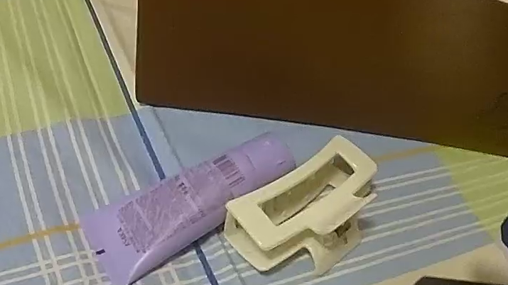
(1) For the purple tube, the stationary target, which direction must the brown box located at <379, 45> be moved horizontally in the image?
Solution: left
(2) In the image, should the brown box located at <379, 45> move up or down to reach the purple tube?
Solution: down
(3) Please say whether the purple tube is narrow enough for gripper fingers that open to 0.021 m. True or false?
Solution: false
